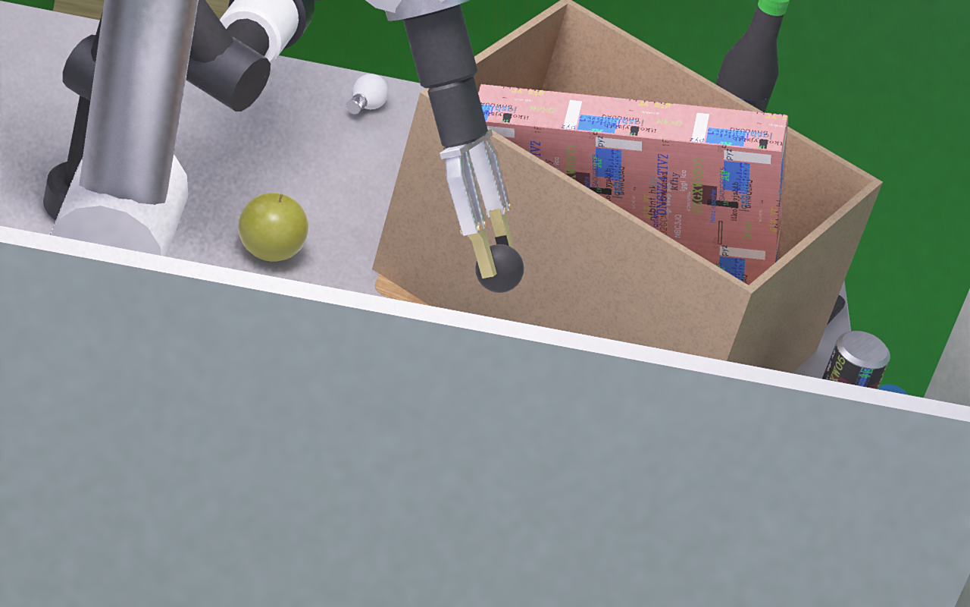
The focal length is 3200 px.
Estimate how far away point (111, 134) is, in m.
2.737
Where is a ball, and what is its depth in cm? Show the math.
Position in the image: (505, 269)
Edge pixels: (484, 286), (516, 252)
Span in the image = sqrt((516 - 484)**2 + (286 - 252)**2) = 47 px
Real span ~ 4.1 cm
Distance = focal length * real span / span in the image = 3200 * 4.1 / 47 = 279.1 cm
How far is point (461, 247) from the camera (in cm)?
309.7
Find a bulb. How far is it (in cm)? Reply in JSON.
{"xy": [367, 93], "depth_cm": 335.7}
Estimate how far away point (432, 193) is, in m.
3.088
